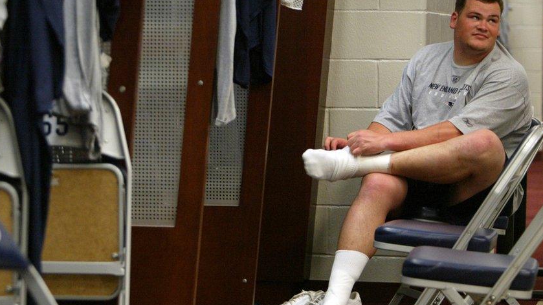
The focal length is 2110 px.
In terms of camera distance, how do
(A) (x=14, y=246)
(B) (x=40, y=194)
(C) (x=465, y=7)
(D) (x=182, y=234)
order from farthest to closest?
(C) (x=465, y=7), (D) (x=182, y=234), (B) (x=40, y=194), (A) (x=14, y=246)

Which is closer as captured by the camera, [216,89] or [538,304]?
[216,89]

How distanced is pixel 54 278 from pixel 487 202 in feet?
4.62

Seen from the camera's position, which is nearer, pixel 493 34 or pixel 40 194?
pixel 40 194

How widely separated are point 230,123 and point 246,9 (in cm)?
68

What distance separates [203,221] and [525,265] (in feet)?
8.19

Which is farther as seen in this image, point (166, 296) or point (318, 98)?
point (318, 98)

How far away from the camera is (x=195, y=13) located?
6.75m

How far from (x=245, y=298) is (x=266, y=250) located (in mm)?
1073

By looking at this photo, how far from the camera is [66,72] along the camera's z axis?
18.2 feet

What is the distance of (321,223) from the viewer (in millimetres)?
9026

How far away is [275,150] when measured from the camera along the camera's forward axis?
8774 mm

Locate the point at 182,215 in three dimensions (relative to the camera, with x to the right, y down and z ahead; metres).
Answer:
(-0.29, 0.20, 6.80)

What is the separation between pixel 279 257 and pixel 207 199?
97cm

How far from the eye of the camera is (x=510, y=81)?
7688mm

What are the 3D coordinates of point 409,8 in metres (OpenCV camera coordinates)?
(0.58, -0.61, 8.89)

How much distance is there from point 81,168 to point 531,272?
1.43 meters

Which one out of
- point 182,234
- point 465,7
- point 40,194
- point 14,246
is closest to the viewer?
point 14,246

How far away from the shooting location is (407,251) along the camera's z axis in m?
6.95

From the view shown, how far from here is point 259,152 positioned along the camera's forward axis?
25.4 feet

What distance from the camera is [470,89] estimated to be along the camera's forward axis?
25.7ft

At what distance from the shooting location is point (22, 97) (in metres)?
5.37

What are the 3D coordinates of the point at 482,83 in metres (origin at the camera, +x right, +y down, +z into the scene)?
(0.78, -0.25, 7.77)
